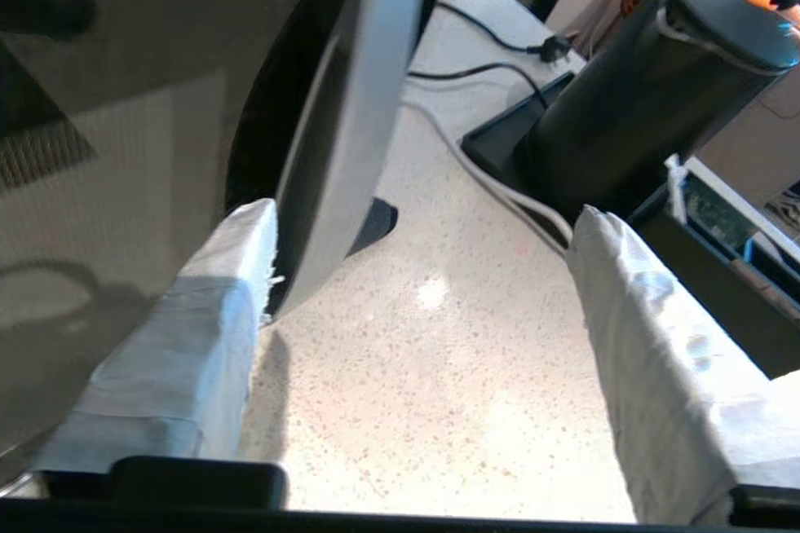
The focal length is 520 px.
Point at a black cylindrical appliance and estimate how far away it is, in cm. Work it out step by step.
Position in the image: (649, 77)
Edge pixels: (605, 46), (693, 147)
Size in pixels = √((693 - 605)² + (147 - 46)²) = 134 px
True size ≈ 10.7 cm
Distance from the camera = focal length · true size / size in pixels = 520 · 10.7 / 134 = 41.5 cm
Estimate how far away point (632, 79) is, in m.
0.40
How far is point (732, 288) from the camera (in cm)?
41.1
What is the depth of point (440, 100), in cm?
57.0
